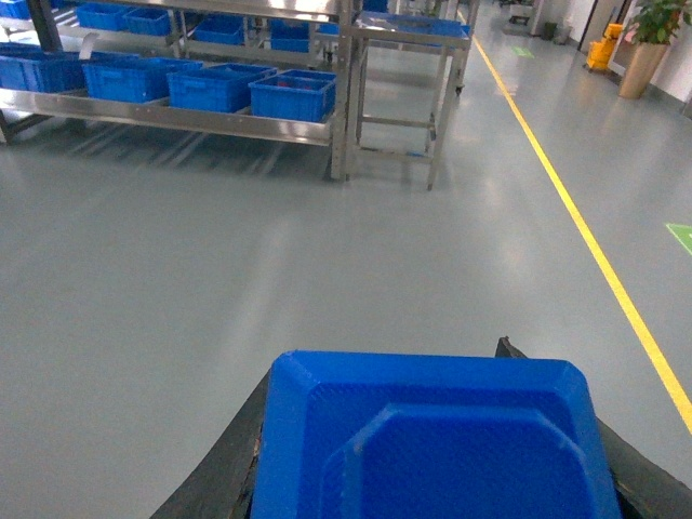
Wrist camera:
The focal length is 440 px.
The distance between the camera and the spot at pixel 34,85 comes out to 2128 mm.
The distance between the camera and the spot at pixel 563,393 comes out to 66 mm.
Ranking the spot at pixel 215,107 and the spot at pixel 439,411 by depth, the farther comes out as the spot at pixel 215,107.
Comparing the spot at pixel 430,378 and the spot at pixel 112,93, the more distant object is the spot at pixel 112,93.
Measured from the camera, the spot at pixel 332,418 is 62 mm away.
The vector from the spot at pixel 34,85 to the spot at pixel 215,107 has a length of 883 mm.
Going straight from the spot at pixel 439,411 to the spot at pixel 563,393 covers 21 mm.
